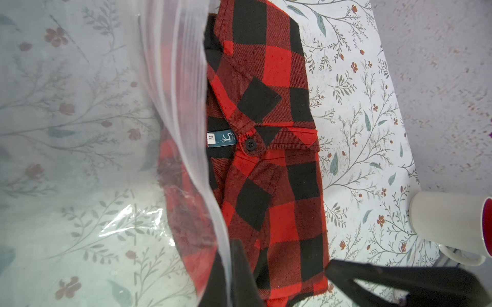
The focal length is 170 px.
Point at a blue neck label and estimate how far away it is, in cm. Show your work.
Position in the image: (219, 139)
Edges: (207, 140), (235, 136)
Apparent size = √((235 - 207)² + (140 - 136)²) = 28 px
Actual size ≈ 2.9 cm
Distance = focal length × actual size / apparent size = 170 × 2.9 / 28 = 17.6 cm
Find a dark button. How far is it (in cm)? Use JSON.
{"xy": [250, 143], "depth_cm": 17.6}
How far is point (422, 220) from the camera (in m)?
0.308
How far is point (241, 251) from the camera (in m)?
0.079
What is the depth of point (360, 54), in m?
0.313
